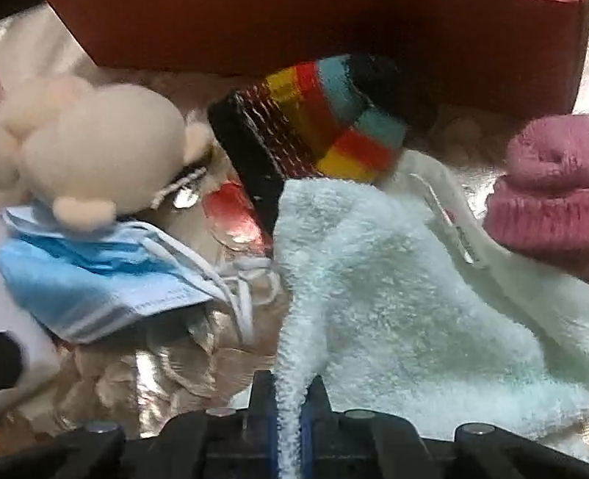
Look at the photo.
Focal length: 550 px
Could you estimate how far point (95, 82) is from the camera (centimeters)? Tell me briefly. Point (95, 82) sits about 31.7 centimeters away.
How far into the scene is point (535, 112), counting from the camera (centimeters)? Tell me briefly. About 21.3 centimeters.
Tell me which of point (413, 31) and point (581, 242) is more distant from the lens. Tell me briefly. It would be point (413, 31).
